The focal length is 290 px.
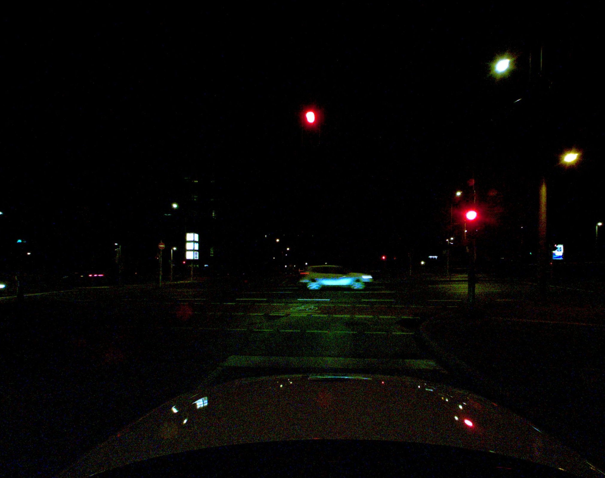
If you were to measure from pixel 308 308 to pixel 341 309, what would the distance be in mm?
1199

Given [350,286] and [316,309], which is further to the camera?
[350,286]

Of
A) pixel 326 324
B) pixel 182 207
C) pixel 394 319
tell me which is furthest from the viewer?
pixel 182 207

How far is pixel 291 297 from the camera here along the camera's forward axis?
14.2 m

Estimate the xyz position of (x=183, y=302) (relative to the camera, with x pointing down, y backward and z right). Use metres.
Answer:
(2.79, -12.98, -5.25)

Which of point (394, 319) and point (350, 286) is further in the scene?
point (350, 286)

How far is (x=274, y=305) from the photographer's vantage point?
11.4m

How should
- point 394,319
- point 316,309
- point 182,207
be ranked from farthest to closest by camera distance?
point 182,207, point 316,309, point 394,319

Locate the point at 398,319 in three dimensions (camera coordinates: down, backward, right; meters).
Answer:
(2.36, -8.23, 2.86)

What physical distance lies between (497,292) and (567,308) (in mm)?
6658

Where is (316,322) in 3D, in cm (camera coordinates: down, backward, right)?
(229, -786, 41)

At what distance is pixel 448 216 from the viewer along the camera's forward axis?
4740cm

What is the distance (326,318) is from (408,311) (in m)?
3.14

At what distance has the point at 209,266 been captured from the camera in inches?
2199

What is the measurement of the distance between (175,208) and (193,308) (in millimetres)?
57068

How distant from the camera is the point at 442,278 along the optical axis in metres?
25.5

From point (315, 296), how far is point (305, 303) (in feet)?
9.21

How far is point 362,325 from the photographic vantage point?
291 inches

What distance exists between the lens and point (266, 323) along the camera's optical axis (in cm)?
781

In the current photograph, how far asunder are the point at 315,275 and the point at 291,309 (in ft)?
25.3

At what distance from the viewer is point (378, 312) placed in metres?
9.55

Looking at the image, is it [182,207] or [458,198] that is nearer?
[458,198]

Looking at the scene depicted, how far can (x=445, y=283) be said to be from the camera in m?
19.9
